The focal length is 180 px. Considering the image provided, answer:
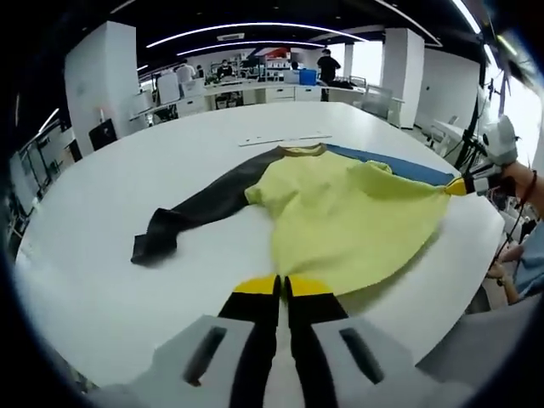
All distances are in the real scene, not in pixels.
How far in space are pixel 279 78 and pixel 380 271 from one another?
5.86 metres

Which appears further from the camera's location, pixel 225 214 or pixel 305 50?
pixel 305 50

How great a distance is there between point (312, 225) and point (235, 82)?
17.192ft

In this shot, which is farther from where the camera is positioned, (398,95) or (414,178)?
(398,95)

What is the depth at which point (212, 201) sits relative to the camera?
0.945 feet

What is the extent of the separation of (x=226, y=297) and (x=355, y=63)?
6.90 meters

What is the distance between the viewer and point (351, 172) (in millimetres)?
319

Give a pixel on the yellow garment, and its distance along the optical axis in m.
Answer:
[340,212], 0.265 m

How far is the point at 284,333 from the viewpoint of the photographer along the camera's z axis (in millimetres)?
150

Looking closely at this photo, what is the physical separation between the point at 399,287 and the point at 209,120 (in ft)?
2.88

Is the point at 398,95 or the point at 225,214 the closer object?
the point at 225,214

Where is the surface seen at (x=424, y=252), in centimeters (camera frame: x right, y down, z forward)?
(23.1, 8.4, 20.9)

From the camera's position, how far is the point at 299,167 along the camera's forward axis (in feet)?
1.21

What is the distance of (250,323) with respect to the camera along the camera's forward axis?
6.1 cm

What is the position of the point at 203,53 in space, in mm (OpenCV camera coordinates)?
(-2693, -5123, 4318)

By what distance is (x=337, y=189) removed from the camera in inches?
12.03

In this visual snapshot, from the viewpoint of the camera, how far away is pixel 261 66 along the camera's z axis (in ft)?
15.23

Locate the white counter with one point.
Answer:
[85,280]

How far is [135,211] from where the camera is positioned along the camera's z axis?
28.6 cm
